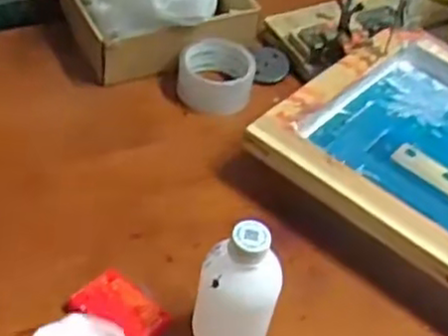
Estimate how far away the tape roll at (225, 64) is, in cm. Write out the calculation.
Endpoints: (177, 76), (255, 76)
Physical size ≈ 9.3 cm
Apparent size = 255 - 177 = 78 px
Focal length ≈ 720 px
Distance = focal length × physical size / apparent size = 720 × 9.3 / 78 = 85.8 cm
